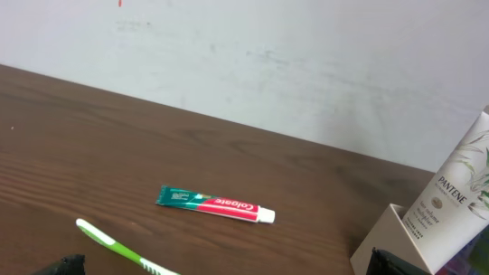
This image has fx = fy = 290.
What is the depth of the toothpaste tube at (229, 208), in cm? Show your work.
Physical size ≈ 14.7 cm
Edges: (159, 194), (274, 218)
Apparent size = √((274 − 159)² + (218 − 194)²) = 117 px
Depth = focal length × physical size ÷ apparent size = 290 × 14.7 ÷ 117 = 36.4 cm
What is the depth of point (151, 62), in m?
0.57
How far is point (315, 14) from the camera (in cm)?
50.9
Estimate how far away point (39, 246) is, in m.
0.27
